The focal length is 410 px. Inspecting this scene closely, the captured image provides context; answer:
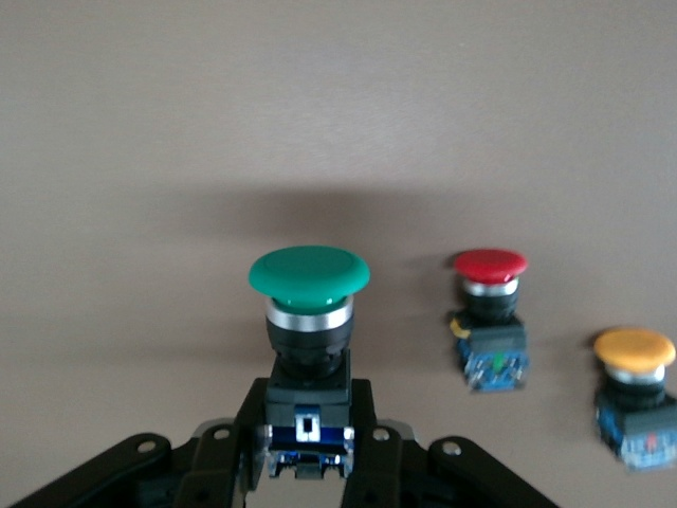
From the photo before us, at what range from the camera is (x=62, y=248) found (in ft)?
0.796

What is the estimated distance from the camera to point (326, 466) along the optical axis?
13.8 cm

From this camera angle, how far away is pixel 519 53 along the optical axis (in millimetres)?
221

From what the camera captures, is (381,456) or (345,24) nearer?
(381,456)

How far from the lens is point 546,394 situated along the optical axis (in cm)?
26.4

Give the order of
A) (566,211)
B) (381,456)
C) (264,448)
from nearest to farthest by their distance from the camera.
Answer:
(381,456)
(264,448)
(566,211)

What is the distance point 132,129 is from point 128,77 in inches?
1.08

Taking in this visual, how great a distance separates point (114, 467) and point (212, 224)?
157 mm

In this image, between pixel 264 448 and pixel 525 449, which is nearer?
pixel 264 448

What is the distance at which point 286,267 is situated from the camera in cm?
14.0

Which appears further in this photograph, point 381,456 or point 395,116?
point 395,116

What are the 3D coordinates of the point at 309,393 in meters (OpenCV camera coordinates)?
(-0.010, 0.044, 0.131)

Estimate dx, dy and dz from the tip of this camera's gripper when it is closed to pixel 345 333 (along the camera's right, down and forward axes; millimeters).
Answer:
(12, -34, -26)

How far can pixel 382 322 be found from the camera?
0.253 meters

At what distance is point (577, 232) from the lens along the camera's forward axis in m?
0.242

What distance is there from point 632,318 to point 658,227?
0.058 meters

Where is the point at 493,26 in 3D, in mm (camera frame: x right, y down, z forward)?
(82, -123, 218)

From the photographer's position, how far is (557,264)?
246 mm

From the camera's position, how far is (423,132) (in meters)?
0.229

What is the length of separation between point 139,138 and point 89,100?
1.30 inches

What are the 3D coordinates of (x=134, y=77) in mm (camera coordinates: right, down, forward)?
(-113, -98, 223)

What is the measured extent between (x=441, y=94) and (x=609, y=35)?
0.095 meters

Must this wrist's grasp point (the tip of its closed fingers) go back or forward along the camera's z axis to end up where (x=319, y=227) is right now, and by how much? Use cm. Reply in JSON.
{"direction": "forward", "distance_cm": 7.7}

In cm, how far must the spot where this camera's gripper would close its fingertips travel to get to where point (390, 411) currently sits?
11.9

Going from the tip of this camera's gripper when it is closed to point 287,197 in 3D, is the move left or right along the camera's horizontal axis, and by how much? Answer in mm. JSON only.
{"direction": "left", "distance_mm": 20}

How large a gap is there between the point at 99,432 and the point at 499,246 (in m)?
0.284

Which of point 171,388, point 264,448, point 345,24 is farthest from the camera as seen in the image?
point 171,388
